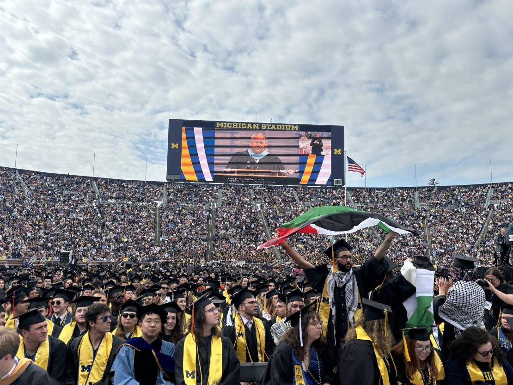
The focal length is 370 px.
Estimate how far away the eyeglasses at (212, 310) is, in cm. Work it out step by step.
Edges: (205, 311), (219, 312)
True size ≈ 16.4 cm
Size in pixels = √((219 - 205)² + (312 - 311)²) = 14 px
Distance from the camera = focal length × true size / size in pixels = 370 × 16.4 / 14 = 433.4 cm
